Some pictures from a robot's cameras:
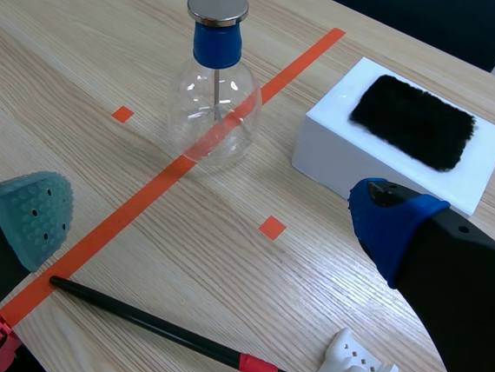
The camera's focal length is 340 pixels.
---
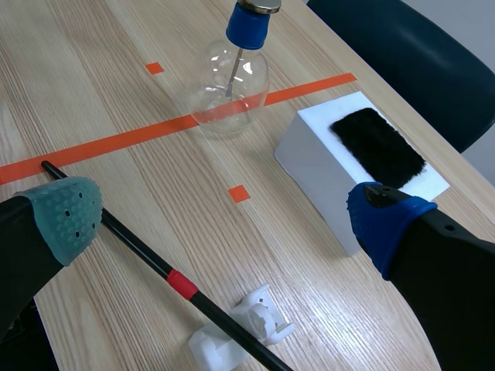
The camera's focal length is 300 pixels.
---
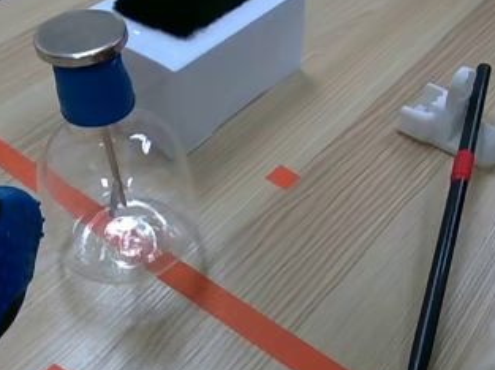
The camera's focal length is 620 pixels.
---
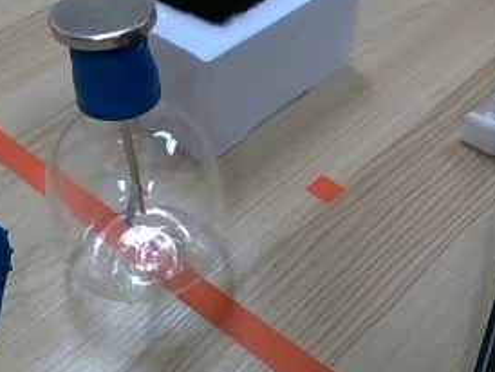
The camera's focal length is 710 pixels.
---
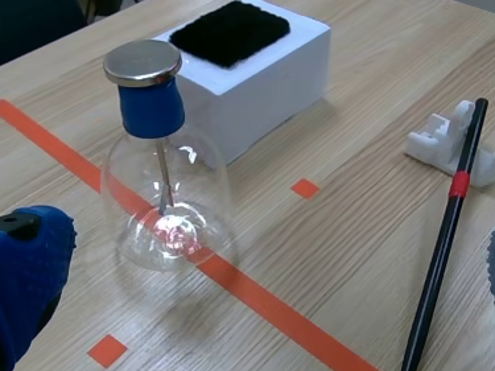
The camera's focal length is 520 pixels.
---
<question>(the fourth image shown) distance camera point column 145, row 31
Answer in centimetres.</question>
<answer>31.0 centimetres</answer>
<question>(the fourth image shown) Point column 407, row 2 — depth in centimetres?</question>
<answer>63.3 centimetres</answer>
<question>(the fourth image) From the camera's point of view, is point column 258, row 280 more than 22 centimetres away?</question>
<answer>yes</answer>
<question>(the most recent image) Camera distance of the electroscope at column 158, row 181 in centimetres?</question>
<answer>34.4 centimetres</answer>
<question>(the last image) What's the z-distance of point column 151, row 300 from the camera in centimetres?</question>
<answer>37.2 centimetres</answer>
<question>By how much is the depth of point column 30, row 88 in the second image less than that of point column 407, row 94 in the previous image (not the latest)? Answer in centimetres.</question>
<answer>19.7 centimetres</answer>
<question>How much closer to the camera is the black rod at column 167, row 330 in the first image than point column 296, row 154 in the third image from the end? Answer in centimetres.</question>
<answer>22.6 centimetres</answer>
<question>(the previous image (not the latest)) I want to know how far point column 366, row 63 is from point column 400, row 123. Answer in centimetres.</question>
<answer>7.5 centimetres</answer>
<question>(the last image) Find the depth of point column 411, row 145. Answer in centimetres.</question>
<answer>48.4 centimetres</answer>
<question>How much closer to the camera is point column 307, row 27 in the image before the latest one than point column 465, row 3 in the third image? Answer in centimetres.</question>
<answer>15.4 centimetres</answer>
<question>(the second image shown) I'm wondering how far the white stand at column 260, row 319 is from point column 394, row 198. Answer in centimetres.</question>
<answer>16.8 centimetres</answer>
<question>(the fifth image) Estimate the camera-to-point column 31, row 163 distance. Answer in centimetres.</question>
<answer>48.4 centimetres</answer>
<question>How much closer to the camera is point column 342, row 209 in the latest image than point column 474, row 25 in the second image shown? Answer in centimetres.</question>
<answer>27.3 centimetres</answer>
